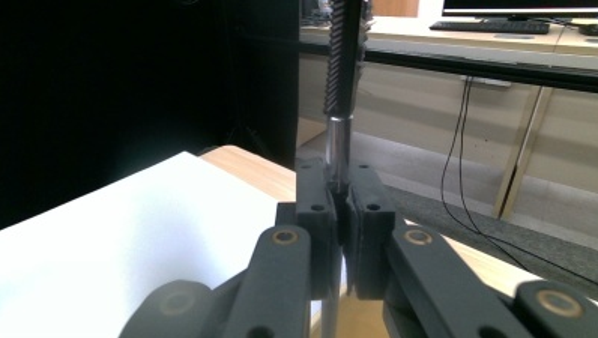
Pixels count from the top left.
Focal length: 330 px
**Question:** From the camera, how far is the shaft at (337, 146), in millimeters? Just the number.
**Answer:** 86

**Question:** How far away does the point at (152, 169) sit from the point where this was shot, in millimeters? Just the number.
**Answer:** 596

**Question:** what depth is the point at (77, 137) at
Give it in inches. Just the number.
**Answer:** 44.4

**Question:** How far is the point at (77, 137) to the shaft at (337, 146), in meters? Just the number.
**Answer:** 1.302

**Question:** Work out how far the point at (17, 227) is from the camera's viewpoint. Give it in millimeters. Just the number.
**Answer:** 472

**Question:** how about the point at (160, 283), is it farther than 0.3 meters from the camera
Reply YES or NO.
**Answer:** YES

